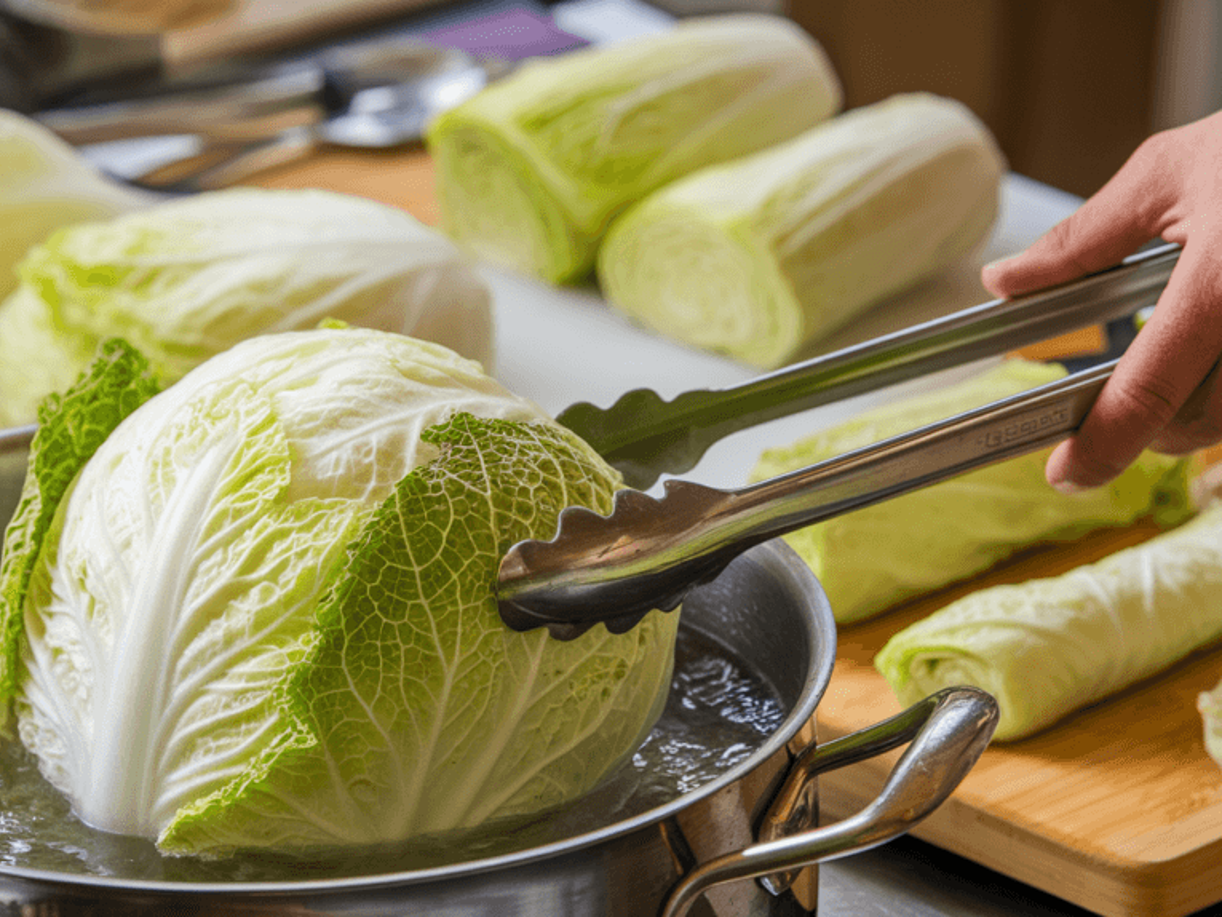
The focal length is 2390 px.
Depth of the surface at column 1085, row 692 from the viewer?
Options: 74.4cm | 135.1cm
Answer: 74.4cm
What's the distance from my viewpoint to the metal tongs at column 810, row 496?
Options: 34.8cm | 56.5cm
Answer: 56.5cm
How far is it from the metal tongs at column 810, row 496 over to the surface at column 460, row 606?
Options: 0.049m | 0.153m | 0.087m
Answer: 0.087m
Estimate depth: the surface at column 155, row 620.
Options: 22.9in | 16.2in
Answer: 22.9in
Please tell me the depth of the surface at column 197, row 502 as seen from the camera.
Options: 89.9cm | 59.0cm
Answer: 59.0cm
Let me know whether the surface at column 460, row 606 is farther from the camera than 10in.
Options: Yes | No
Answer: Yes
